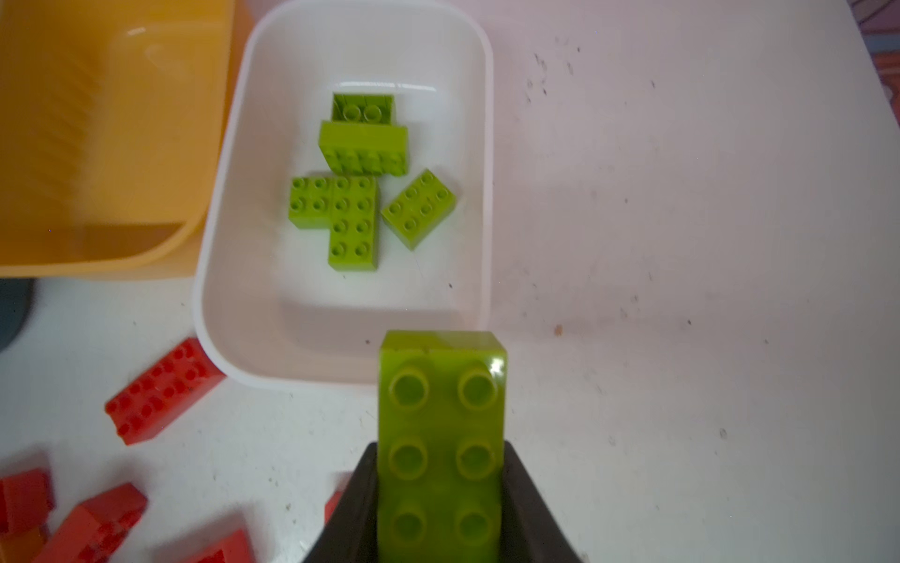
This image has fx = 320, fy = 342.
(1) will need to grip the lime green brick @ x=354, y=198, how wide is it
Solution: 33mm.
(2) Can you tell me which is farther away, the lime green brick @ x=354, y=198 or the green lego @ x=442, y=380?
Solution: The lime green brick.
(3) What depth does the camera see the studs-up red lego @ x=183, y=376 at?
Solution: 206mm.
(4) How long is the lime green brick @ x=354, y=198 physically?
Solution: 65mm.
